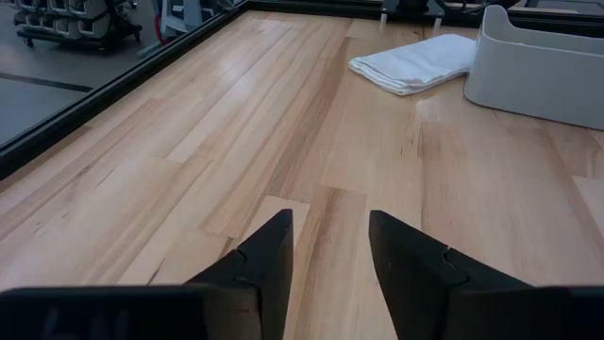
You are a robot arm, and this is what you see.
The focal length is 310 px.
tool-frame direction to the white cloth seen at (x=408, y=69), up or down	up
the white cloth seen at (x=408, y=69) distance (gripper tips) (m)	0.400
